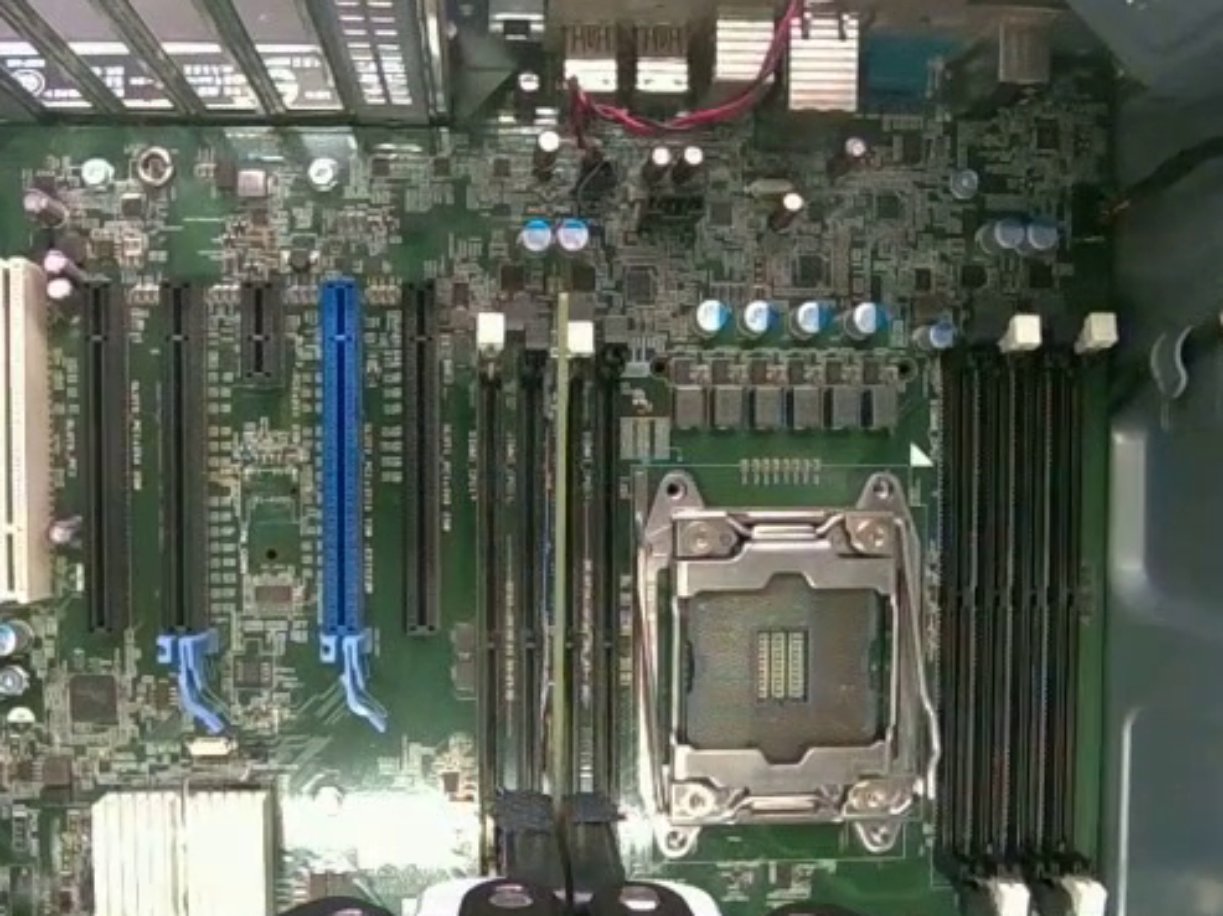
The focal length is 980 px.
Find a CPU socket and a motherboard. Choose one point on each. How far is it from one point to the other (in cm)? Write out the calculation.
CPU socket: at (782, 691), depth ≈ 26.0 cm
Motherboard: at (393, 487), depth ≈ 25.8 cm
Difference in the image plane ≈ 11.7 cm
Depth difference = 26.0 - 25.8 = 0.2 cm
Total distance = sqrt(difference in the image plane^2 + depth difference^2) = sqrt(11.7^2 + 0.2^2) = 11.7 cm
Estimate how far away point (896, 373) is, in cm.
26.1
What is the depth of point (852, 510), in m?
0.260
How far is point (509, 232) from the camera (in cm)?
25.7
